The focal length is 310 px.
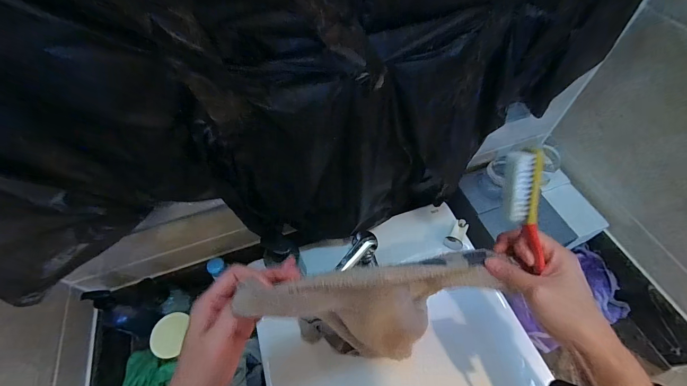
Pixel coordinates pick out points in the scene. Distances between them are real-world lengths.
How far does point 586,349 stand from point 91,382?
30.80 inches

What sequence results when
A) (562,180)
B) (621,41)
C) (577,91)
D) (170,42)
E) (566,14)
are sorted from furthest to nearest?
(562,180), (577,91), (621,41), (566,14), (170,42)

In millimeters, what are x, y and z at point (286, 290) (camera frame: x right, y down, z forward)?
(-56, 96, 300)

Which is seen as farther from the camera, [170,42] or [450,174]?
[450,174]

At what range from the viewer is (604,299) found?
691 millimetres

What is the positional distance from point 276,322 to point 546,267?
0.476 m

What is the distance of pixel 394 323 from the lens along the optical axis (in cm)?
62.4

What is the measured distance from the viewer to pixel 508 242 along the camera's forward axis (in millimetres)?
354

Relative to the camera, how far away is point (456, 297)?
629 millimetres

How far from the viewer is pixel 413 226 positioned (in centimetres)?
68.4

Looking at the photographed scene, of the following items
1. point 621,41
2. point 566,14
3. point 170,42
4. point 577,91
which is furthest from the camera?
point 577,91

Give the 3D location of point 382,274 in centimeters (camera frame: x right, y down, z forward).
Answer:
(4.3, 9.0, 33.7)

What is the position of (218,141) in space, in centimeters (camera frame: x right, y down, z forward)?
(-14.2, -5.9, 34.8)

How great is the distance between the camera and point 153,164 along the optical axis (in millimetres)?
382

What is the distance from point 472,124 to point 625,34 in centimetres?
33.8

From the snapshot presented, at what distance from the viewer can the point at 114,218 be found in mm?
403

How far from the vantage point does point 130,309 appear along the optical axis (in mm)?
636

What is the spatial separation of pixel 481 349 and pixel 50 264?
2.212ft

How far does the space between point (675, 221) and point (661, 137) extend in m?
0.161

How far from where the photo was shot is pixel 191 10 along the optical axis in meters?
0.269

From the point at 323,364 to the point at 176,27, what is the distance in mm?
585

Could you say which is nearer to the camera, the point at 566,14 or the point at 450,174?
the point at 566,14

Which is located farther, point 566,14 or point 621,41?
point 621,41
